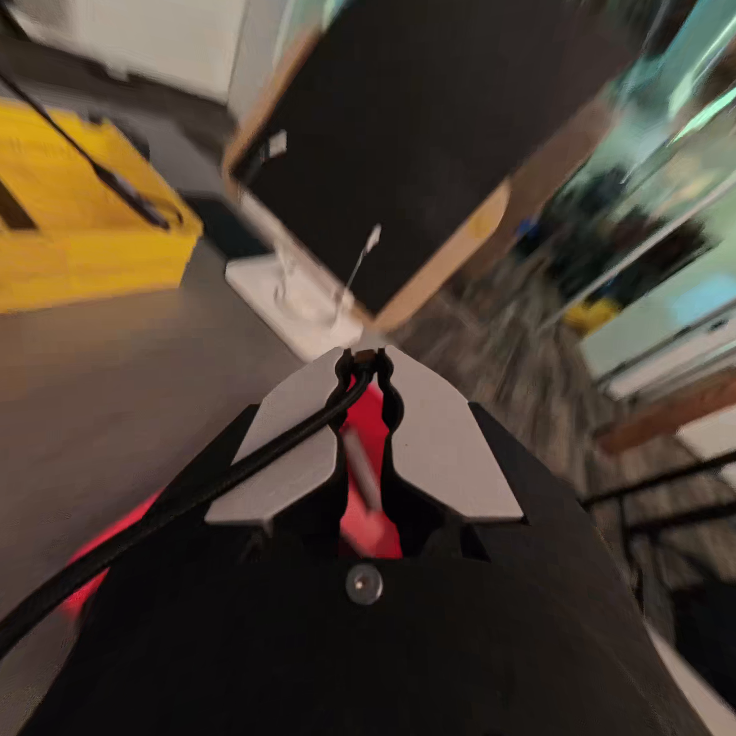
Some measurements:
Is distance camera to pixel x=582, y=410 smaller than 100cm? No
Measure how much further back pixel x=463, y=270 is relative to pixel x=476, y=224. Report lengths in centimetres. Tell me briefly. About 261.1cm.
Along the viewing direction, how far away is pixel x=125, y=453? Report lengths in centimetres. Tell me briefly. The camera is 29.8cm from pixel x=125, y=453.
I want to know how far pixel x=53, y=76 is from the camera. Report lengths in centimetres. Tell me briefly. 183.2cm, roughly.
What is the depth value of pixel x=322, y=273? Report lengths in centimetres. Tell me briefly. About 40.4cm.
How far is pixel x=176, y=276 from where the picture was taken? Report lengths in centimetres. Tell me briefly. 43.2cm from the camera.
distance from pixel x=176, y=276 to pixel x=53, y=76? Report lengths in centimetres. Tell me briefly. Best guess: 265.1cm.
